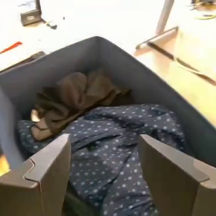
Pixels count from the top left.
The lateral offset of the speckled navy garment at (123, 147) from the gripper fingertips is 4.8 cm right.
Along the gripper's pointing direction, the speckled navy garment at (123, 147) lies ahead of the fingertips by 17.7 cm.
